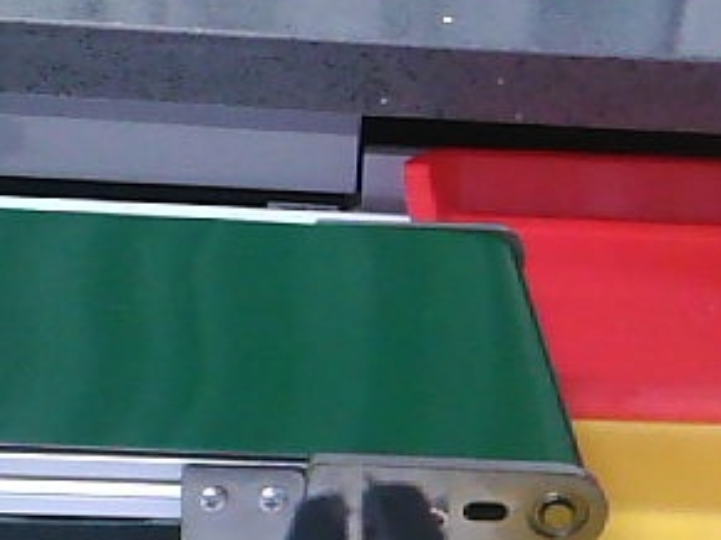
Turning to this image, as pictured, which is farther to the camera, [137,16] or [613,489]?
[137,16]

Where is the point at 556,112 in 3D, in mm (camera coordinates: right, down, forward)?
(98, -79, 611)

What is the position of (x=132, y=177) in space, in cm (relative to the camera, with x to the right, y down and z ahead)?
(-12.1, -4.9, 64.5)

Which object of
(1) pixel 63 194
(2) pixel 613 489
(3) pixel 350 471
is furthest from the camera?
(1) pixel 63 194

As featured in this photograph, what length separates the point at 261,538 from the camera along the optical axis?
331 millimetres

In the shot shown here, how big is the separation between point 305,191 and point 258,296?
0.829 feet

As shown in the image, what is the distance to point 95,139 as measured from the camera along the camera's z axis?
2.073 ft

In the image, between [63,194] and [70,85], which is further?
[63,194]

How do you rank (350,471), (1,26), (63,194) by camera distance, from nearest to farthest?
(350,471), (1,26), (63,194)

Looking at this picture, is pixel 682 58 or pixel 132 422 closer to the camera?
pixel 132 422

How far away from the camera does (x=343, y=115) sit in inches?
24.73

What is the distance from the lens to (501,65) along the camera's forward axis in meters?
0.599

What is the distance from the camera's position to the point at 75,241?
1.420 feet

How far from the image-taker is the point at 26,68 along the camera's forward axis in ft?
1.971

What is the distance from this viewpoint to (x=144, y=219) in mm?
453

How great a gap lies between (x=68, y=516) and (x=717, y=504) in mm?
223

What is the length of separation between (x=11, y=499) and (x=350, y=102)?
332mm

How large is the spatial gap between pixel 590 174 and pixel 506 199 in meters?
0.045

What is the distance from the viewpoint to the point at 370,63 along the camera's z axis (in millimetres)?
599

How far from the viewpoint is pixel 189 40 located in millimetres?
594

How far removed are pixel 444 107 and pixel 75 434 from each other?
0.331m

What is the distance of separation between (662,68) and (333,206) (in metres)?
0.184

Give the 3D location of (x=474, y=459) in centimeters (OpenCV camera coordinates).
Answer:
(3.1, 5.1, 32.9)
